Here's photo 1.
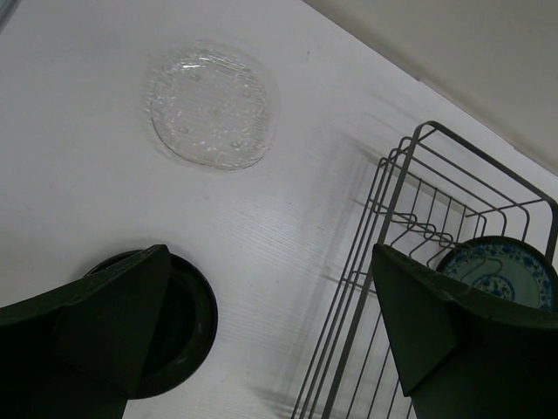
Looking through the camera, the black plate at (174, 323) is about 366 millimetres away.
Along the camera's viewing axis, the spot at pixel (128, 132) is 368 millimetres out.
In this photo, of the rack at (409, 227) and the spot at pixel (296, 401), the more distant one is the rack at (409, 227).
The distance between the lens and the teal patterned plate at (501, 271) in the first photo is 440 millimetres.
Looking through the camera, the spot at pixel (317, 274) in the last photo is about 437 millimetres away.
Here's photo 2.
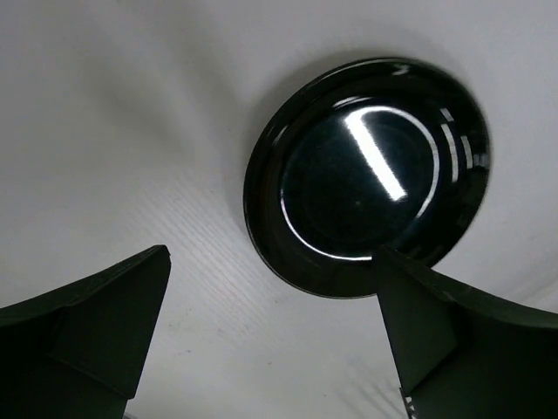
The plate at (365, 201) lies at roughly 210 millimetres from the camera.
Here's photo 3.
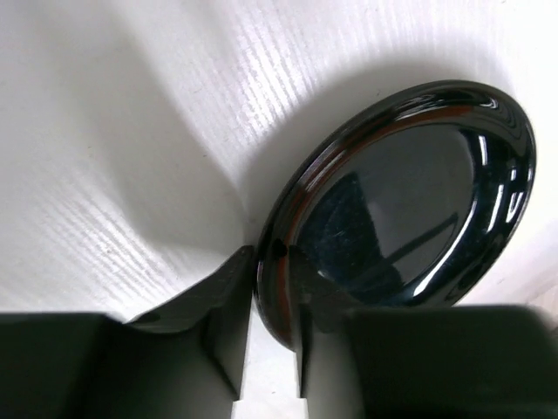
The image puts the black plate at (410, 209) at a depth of 162 millimetres.
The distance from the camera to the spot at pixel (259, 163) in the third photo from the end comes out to 419 millimetres.
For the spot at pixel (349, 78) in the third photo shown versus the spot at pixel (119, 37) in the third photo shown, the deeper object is the spot at pixel (349, 78) in the third photo shown.
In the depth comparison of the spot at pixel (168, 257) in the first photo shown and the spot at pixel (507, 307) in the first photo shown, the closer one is the spot at pixel (507, 307) in the first photo shown.
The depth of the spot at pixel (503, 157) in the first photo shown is 570 millimetres.
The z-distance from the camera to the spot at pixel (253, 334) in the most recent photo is 176 millimetres.
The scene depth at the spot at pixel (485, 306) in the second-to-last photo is 78 millimetres.
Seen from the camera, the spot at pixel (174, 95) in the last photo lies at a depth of 104 millimetres.
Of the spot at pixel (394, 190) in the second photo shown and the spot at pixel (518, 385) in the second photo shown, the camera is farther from the spot at pixel (394, 190) in the second photo shown.
